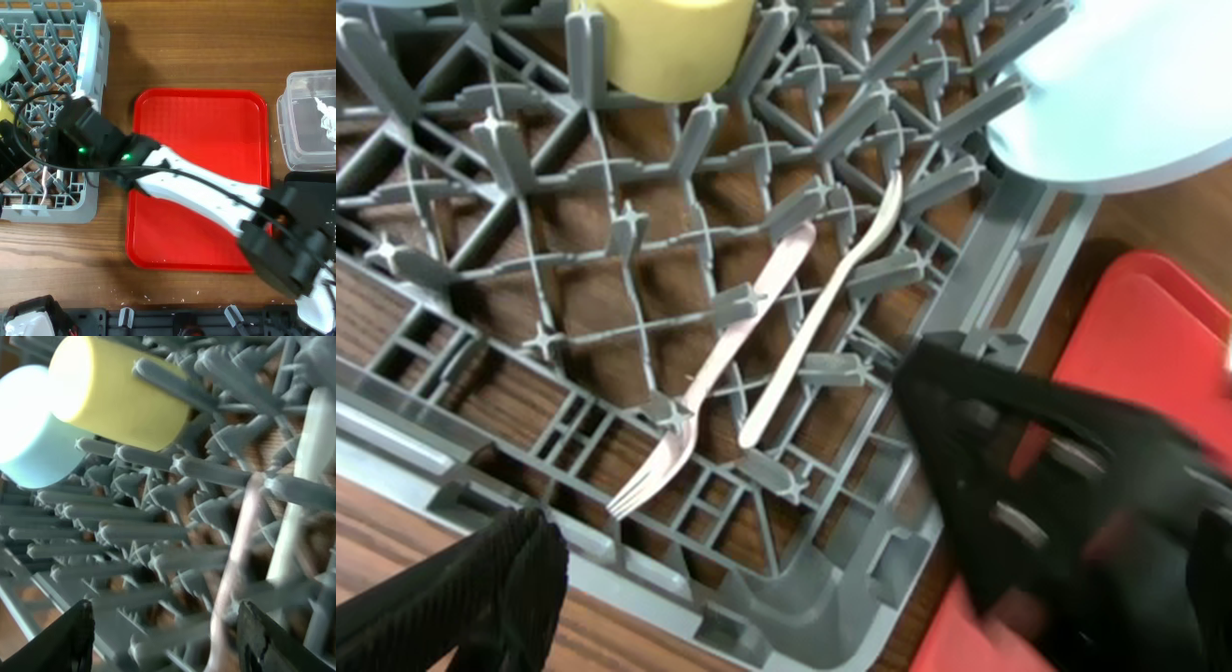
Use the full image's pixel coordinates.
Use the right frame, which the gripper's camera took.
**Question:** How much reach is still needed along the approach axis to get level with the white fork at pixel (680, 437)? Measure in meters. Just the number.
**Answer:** 0.171

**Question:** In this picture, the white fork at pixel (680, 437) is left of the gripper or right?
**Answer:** left

